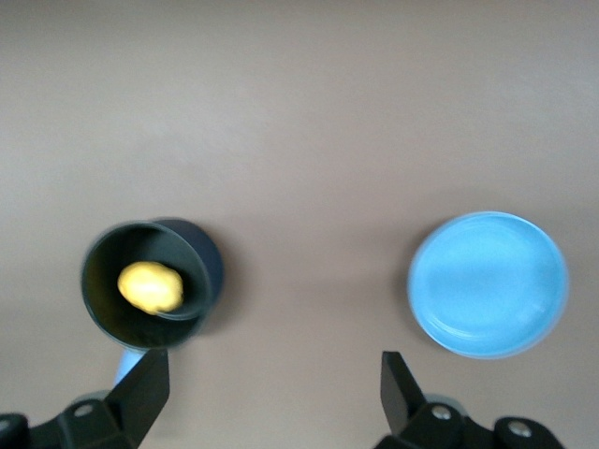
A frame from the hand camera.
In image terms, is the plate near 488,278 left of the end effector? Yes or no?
no
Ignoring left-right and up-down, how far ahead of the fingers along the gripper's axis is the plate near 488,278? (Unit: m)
approximately 0.322 m
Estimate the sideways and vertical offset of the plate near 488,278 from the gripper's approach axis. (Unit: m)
right: 0.268 m and down: 0.050 m
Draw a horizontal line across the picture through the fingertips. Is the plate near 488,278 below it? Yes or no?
no
